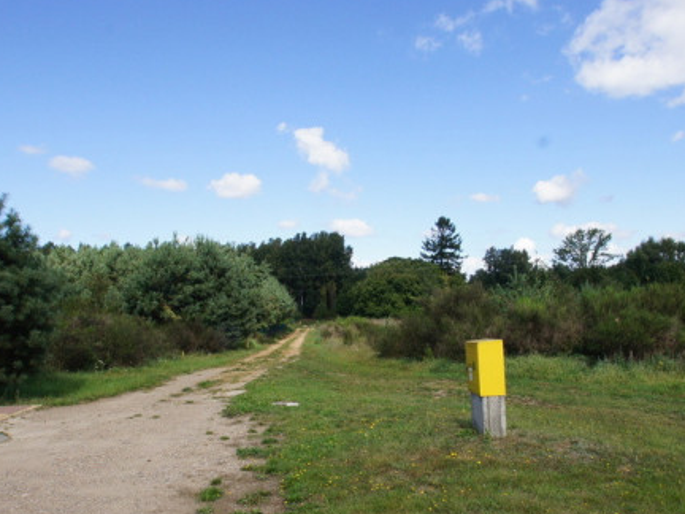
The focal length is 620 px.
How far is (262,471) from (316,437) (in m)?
1.72

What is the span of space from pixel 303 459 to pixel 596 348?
50.5 feet

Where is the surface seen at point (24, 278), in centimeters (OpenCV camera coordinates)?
(-684, 48, 1376)

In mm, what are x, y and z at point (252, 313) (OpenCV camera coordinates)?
(-5036, 3223, 35437)

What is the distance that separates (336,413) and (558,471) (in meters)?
5.29

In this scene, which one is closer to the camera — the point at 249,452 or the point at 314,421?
the point at 249,452

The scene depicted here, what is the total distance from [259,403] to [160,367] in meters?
11.4

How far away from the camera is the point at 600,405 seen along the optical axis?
12.7m

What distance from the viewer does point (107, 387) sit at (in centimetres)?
1635

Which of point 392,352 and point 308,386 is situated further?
point 392,352

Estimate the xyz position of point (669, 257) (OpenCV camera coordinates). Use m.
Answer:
(30.68, 0.12, 56.95)

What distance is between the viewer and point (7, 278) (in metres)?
13.4

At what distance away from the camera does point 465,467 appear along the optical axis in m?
6.58

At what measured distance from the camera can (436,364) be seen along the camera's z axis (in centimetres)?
2248

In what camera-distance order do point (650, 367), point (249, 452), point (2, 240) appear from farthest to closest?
point (650, 367)
point (2, 240)
point (249, 452)

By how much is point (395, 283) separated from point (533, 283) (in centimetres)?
4376

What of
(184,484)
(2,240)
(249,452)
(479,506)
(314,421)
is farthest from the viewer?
(2,240)

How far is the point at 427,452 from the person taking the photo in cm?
732

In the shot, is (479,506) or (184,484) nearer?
(479,506)

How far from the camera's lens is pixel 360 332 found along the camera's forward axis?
35.4m

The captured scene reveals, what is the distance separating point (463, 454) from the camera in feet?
23.4

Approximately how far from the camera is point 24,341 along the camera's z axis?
1401 centimetres

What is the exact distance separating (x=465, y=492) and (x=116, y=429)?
707cm
